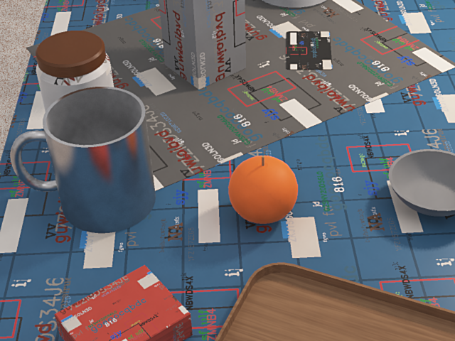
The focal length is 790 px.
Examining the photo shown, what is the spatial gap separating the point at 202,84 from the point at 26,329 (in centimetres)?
36.6

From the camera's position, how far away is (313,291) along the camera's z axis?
0.662 metres

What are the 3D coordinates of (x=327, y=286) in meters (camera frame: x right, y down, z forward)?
(0.084, 0.098, 0.666)

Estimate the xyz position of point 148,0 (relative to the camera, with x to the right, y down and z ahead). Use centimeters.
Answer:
(-10.7, -23.0, 106.6)

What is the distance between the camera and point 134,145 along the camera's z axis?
0.683 metres

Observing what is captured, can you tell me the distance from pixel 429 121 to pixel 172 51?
29.9 centimetres

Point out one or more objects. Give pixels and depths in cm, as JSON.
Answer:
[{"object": "card", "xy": [308, 50], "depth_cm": 95.3}, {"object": "mug", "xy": [95, 172], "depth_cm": 67.9}]

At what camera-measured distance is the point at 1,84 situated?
2162mm

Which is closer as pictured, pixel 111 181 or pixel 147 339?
pixel 147 339

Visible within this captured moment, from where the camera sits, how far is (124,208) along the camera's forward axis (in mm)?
714

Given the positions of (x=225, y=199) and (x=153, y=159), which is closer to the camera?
(x=225, y=199)

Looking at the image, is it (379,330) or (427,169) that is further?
(427,169)

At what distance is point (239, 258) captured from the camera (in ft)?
2.288

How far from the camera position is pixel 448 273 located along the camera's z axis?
2.219 ft

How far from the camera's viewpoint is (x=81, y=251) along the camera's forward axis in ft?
2.332

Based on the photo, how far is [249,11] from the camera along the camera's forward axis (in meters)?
1.033

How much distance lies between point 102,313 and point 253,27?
49.9 cm

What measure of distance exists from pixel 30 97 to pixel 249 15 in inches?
12.05
